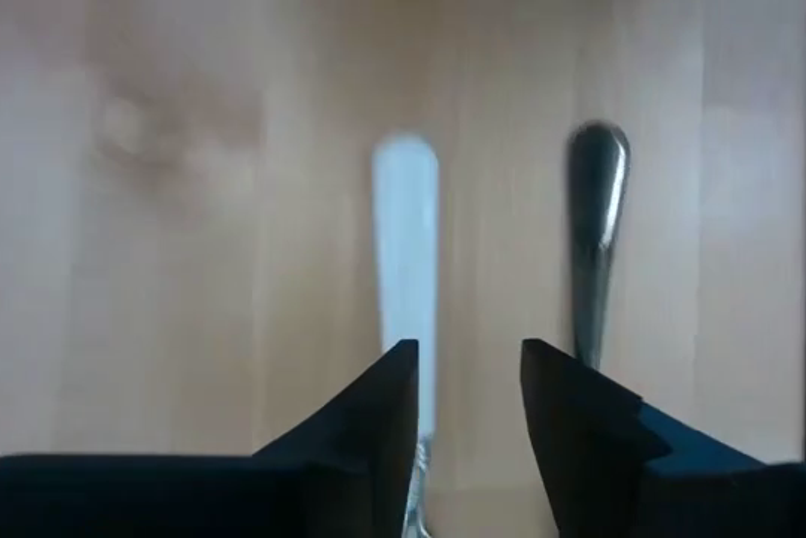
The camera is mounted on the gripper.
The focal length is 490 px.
From the camera's view, does the dark metal fork seen at column 596, row 224 sit to the right or to the left of the cream-handled fork seen at column 406, row 224?
right

If we drive the gripper forward 30 mm, do the fingertips go past the point where they'd be even with the cream-handled fork seen at column 406, row 224?
no

